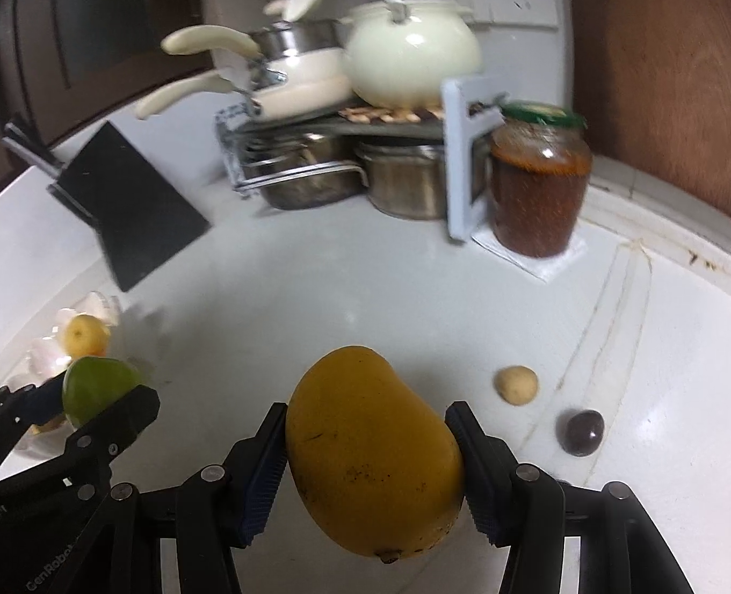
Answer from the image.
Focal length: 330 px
is the dark purple fruit at (579, 431) behind the small tan round fruit at (515, 384) depth-wise
True or false? -> False.
Determine whether the surface at (313, 245) is positioned farther from the camera than the yellow mango at (371, 454). True or false? -> True.
Distance of the yellow mango at (371, 454) relative to the small tan round fruit at (515, 384)? Roughly is fine. Reply in plain English. -> My estimate is 6 in.
how far away is the surface at (257, 232) from the dark purple fruit at (579, 431)
Roughly is fine. Reply in plain English. -> It comes to 17 in.
